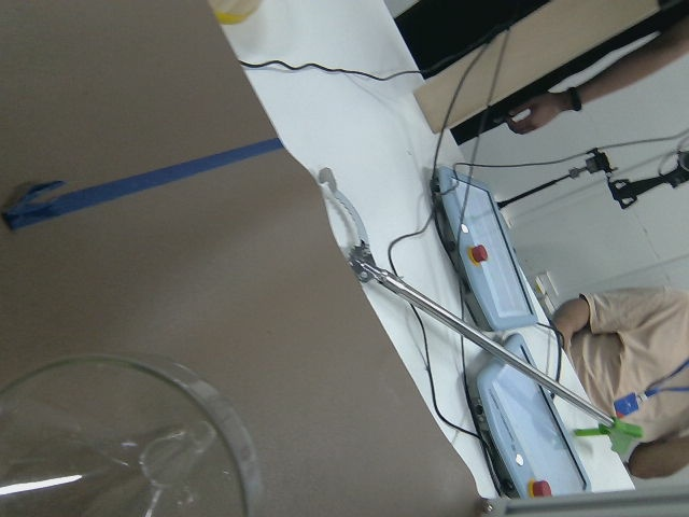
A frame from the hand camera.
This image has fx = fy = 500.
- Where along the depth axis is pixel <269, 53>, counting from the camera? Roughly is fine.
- That's 64 cm.
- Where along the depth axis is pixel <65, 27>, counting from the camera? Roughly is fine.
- That's 29 cm.
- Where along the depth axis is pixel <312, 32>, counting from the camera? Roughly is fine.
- That's 75 cm.
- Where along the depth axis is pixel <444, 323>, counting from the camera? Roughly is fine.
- That's 68 cm.
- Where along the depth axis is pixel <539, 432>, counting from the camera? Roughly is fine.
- That's 79 cm.
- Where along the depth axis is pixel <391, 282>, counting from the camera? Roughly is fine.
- That's 62 cm.
